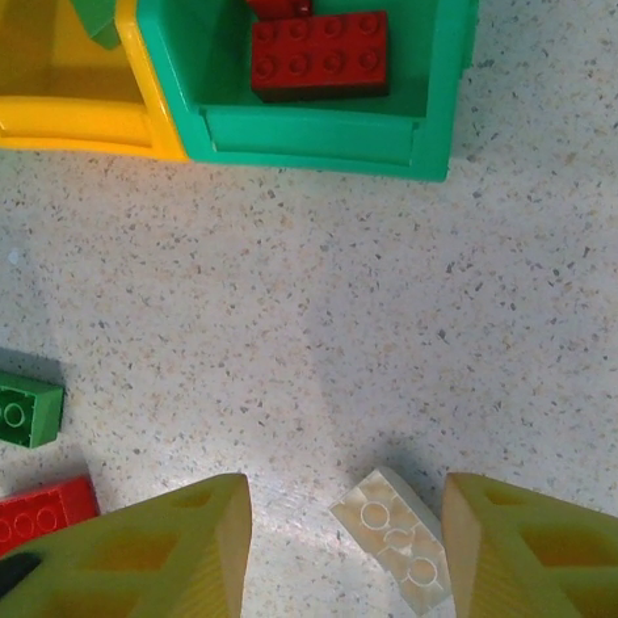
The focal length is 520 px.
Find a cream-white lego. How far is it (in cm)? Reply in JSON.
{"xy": [381, 512], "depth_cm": 23.3}
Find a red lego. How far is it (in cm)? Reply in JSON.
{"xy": [314, 57], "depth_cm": 23.4}
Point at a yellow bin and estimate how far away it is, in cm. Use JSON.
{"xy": [11, 54], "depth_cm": 26.1}
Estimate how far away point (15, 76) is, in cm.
26.5
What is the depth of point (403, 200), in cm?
24.9
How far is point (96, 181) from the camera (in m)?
0.29
